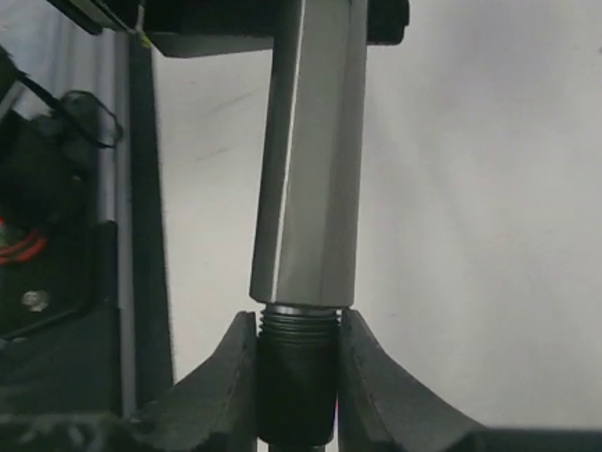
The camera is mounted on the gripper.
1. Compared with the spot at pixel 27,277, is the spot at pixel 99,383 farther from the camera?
no
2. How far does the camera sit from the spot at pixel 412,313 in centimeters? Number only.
25.6
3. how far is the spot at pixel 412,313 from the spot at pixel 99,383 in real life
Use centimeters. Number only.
17.4
